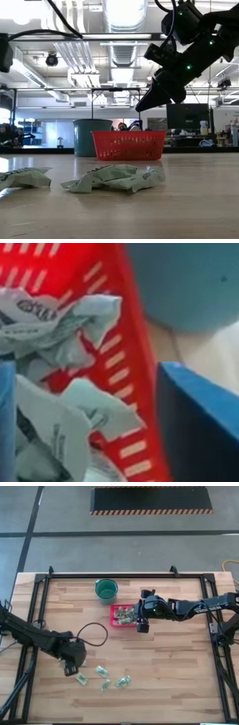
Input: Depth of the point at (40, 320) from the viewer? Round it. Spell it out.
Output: twenty-one centimetres
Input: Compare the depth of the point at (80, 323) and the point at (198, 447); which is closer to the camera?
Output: the point at (198, 447)
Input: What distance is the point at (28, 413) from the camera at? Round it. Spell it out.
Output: sixteen centimetres
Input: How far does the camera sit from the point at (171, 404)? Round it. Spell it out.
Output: ten centimetres
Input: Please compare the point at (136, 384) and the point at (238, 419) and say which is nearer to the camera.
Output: the point at (238, 419)
